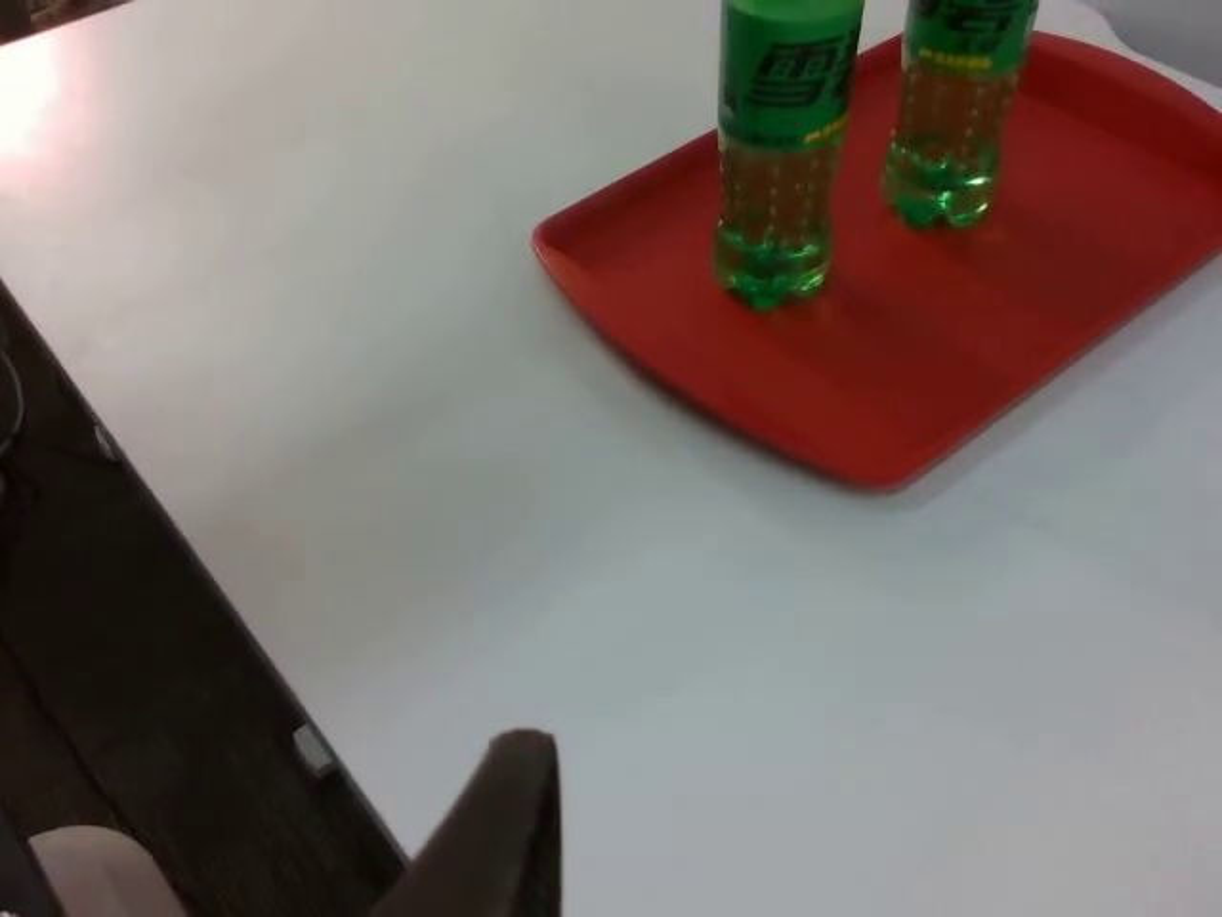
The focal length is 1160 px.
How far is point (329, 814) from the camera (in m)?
1.30
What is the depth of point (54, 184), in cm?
71.2
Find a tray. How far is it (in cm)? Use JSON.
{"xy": [917, 363], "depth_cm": 57.0}
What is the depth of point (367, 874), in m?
1.26
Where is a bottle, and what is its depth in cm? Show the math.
Location: (778, 170)
Opposite edges: (720, 154), (837, 157)
Apparent size = √((837 - 720)² + (157 - 154)²) = 117 px
Physical size ≈ 5.4 cm
Distance from the camera = focal length · physical size / apparent size = 1160 · 5.4 / 117 = 53.5 cm
